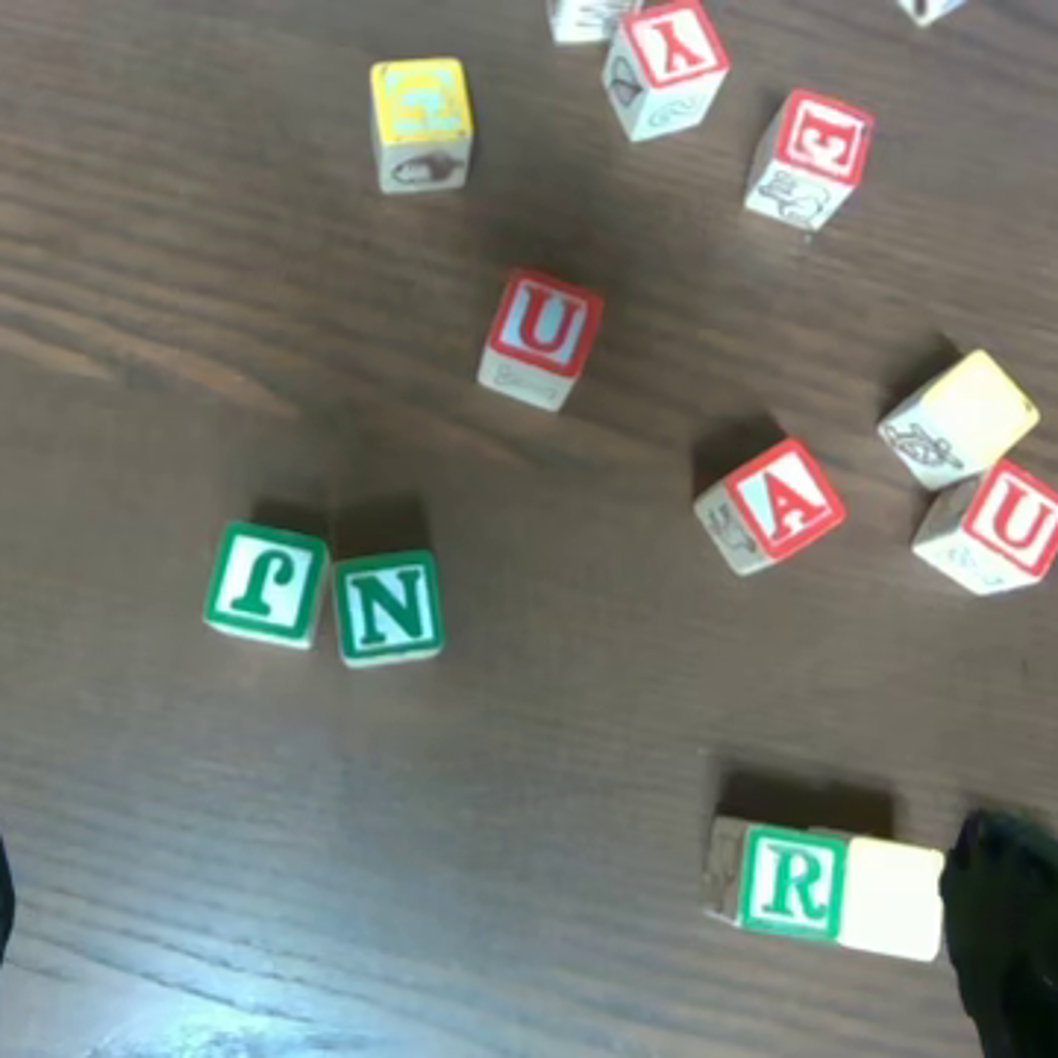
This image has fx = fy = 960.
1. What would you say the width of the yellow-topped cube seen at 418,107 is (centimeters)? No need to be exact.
3 centimeters
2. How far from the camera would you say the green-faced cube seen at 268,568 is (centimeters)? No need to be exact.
27 centimeters
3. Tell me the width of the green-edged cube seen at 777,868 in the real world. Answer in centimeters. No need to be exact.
4 centimeters
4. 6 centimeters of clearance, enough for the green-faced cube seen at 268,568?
Yes
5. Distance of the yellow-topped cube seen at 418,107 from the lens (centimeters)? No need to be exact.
31 centimeters
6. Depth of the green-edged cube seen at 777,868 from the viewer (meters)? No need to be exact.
0.27 meters
